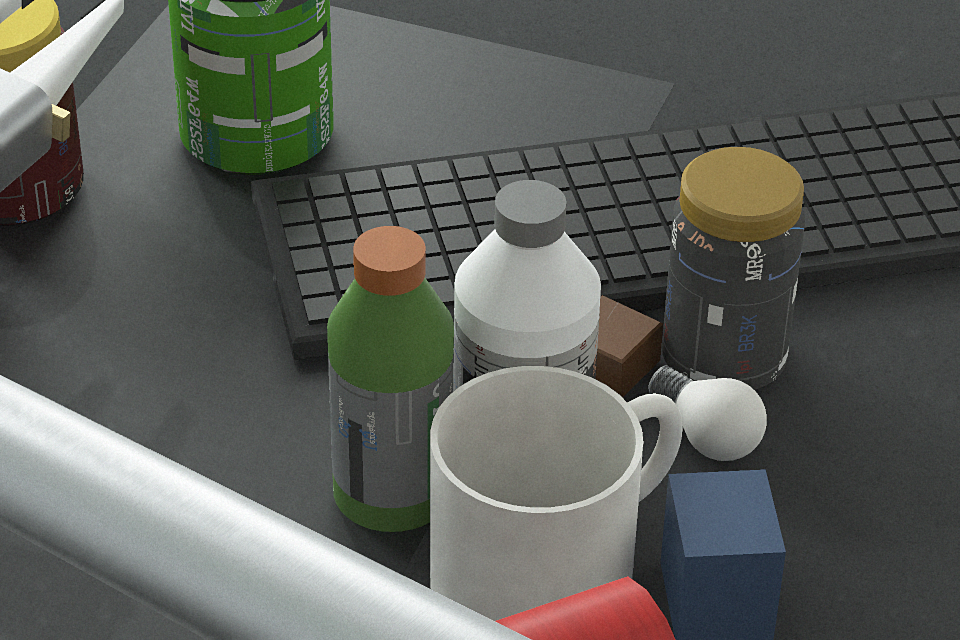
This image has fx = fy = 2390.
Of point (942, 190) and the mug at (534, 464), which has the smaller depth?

The mug at (534, 464)

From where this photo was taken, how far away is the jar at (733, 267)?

About 1.078 metres

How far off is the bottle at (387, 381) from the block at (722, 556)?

About 0.157 metres

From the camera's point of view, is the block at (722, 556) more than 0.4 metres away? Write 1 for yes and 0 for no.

1

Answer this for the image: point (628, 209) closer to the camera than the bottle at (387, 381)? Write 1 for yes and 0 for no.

0

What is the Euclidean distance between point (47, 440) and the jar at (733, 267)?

About 0.395 metres

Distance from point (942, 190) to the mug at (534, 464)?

About 0.306 metres

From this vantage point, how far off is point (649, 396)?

About 1.023 metres

